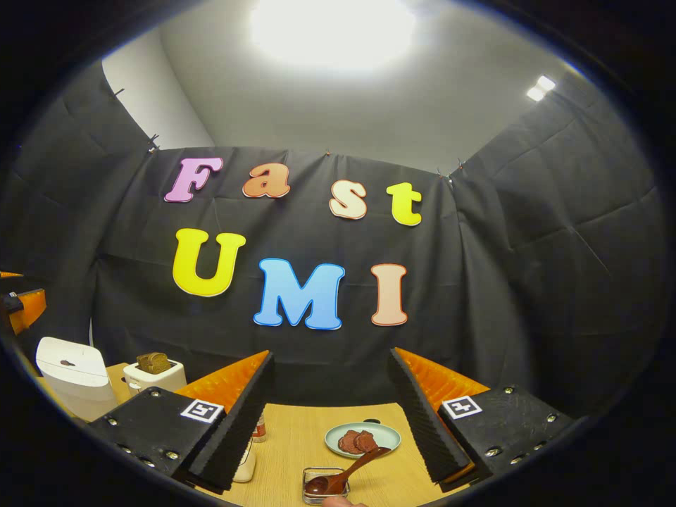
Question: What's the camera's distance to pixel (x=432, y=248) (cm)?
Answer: Approximately 99.3 centimeters.

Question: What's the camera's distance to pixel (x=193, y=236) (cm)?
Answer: Approximately 85.0 centimeters.

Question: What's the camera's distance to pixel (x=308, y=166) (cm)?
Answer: Approximately 106.5 centimeters.

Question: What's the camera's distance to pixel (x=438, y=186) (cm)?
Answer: Approximately 116.4 centimeters.

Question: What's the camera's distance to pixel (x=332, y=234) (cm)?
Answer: Approximately 96.6 centimeters.

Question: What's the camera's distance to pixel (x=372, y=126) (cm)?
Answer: Approximately 200.3 centimeters.

